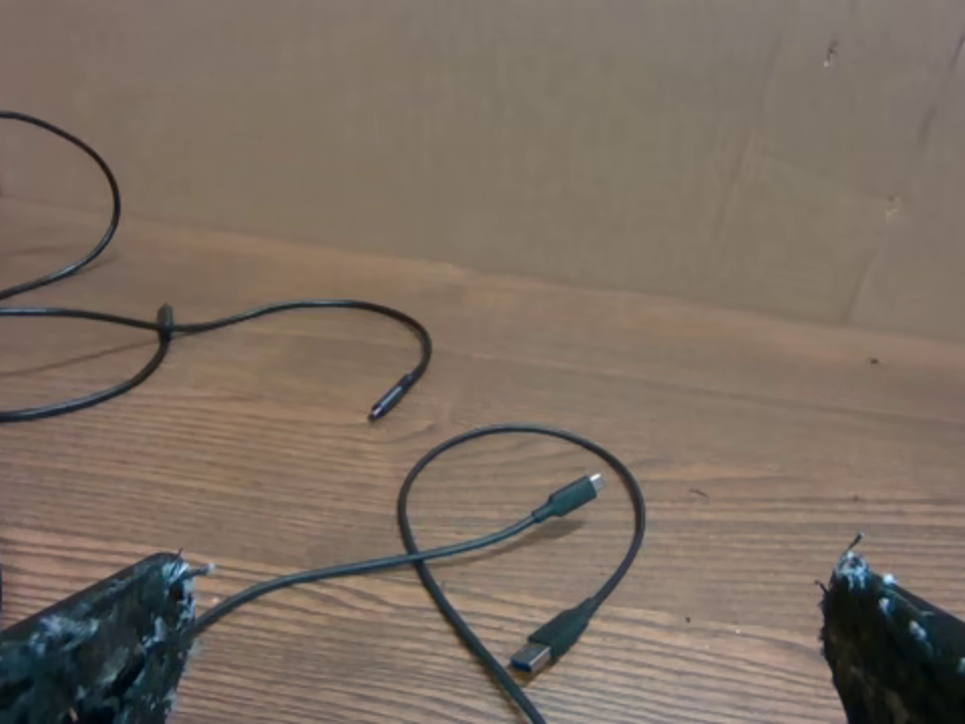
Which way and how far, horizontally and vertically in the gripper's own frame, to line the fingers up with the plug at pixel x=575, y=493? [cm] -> Right 3 cm / down 14 cm.
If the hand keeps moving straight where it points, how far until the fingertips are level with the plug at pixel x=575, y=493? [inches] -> Approximately 8 in.
